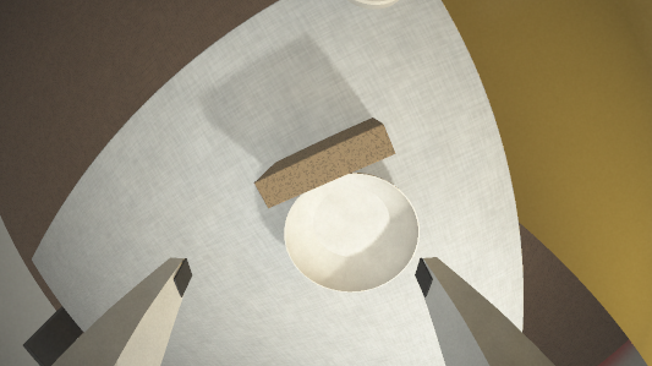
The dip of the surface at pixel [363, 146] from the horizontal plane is 0°.
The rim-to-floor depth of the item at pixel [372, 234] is 4.4cm.
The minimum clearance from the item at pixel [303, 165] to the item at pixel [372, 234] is 0.5cm.
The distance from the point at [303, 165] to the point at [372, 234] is 16.7cm.
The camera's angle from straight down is 18°.
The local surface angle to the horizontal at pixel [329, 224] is 0°.
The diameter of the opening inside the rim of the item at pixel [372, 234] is 16.6cm.
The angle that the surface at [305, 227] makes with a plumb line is 48°.
